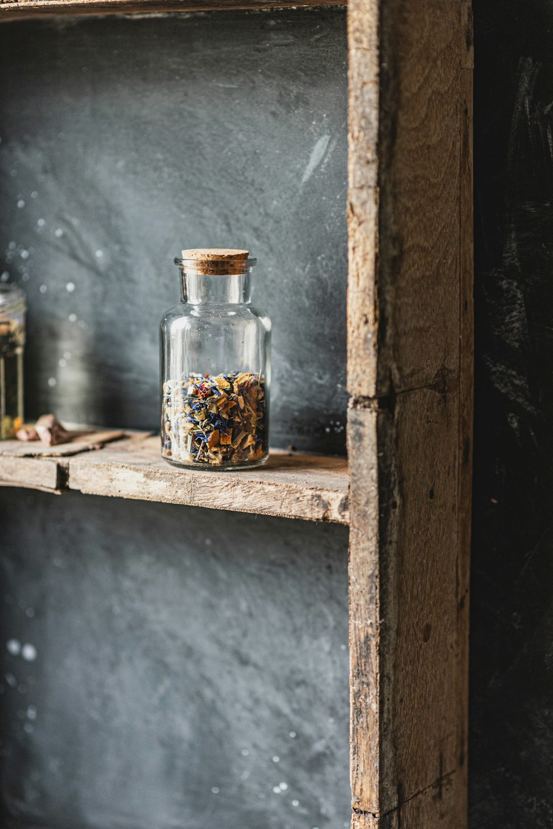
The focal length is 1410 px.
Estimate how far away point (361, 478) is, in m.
0.845
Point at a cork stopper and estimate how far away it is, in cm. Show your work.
Location: (215, 261)
Edge pixels: (183, 259), (246, 262)
Apparent size = √((246 - 183)² + (262 - 259)²) = 63 px
Real size ≈ 4.3 cm
Depth = focal length × real size / apparent size = 1410 × 4.3 / 63 = 96.2 cm
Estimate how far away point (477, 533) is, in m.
0.993
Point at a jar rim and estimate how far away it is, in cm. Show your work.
Location: (216, 266)
Edge pixels: (175, 264), (256, 264)
Apparent size = 256 - 175 = 81 px
Real size ≈ 5.5 cm
Depth = focal length × real size / apparent size = 1410 × 5.5 / 81 = 95.7 cm
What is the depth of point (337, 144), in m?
0.995
